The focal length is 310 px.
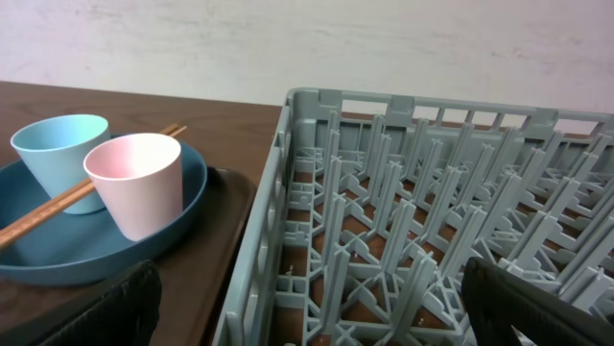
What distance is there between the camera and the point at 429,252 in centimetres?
30.8

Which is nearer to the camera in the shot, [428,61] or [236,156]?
[236,156]

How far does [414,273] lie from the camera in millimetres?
195

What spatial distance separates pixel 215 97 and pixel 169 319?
45.8 centimetres

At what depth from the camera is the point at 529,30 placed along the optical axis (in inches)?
19.75

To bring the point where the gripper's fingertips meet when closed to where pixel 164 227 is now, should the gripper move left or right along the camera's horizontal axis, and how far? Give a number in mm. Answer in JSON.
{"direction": "left", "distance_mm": 115}

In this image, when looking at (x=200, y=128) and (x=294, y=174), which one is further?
(x=200, y=128)

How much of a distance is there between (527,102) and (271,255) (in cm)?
57.7

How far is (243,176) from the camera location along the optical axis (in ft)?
1.262

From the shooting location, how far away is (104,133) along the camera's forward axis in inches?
11.62

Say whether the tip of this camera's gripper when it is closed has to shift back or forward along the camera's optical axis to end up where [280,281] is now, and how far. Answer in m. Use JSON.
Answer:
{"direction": "forward", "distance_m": 0.163}

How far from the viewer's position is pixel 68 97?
58.0 cm

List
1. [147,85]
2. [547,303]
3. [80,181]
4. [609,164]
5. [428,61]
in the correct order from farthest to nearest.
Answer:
[147,85] > [428,61] > [609,164] > [80,181] > [547,303]

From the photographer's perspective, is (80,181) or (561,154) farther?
(561,154)

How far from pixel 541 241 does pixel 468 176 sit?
0.117 m

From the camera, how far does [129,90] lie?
0.616m

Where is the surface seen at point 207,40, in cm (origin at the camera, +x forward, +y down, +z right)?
(55.1, -23.2, -17.2)

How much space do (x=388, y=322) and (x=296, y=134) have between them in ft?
0.837

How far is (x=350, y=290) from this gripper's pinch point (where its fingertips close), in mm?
174

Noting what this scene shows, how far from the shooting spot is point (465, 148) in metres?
0.378

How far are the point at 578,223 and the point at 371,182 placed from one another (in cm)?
23.4

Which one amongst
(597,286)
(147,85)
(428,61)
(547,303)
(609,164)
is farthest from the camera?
(147,85)

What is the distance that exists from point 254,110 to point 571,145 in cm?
48.7

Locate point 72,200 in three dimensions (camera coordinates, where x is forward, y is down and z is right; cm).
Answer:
(26.1, 2.4, -19.6)

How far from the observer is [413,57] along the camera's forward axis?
539mm

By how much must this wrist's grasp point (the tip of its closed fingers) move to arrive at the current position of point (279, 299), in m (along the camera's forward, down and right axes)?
(0.154, 0.068, -0.019)

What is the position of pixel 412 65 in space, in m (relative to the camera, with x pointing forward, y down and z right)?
(0.546, -0.186, 0.190)
